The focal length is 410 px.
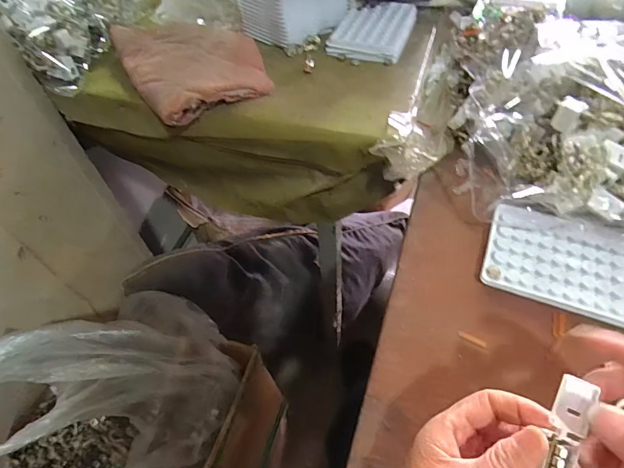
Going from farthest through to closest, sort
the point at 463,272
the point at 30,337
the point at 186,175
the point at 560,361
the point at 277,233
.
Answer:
the point at 277,233 → the point at 186,175 → the point at 30,337 → the point at 463,272 → the point at 560,361

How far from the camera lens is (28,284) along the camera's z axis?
52.9 cm

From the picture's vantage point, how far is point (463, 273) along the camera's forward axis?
1.191 feet

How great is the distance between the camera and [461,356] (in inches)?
12.54

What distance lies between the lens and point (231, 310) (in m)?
0.78

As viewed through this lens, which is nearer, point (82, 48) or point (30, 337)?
point (30, 337)

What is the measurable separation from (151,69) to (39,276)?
0.31 m

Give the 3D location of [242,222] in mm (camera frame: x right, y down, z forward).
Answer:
(-194, -32, 1136)

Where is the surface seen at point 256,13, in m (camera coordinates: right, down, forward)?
(-0.074, -0.292, 0.543)

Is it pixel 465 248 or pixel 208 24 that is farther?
pixel 208 24

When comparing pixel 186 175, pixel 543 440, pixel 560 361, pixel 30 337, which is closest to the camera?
pixel 543 440

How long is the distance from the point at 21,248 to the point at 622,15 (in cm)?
79.0

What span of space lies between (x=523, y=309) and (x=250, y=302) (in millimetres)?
559

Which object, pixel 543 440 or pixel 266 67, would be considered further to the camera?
pixel 266 67

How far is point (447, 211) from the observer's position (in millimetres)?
410

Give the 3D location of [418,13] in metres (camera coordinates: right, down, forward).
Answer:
(0.150, -0.310, 0.577)

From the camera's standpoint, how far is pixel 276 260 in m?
0.81

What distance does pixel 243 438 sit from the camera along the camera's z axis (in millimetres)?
562

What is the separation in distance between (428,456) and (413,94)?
0.38 m

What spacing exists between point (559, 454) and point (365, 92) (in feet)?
1.30

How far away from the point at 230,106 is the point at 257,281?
0.41 m

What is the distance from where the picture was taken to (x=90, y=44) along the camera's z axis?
0.53 m

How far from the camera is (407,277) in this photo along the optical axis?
0.36 metres
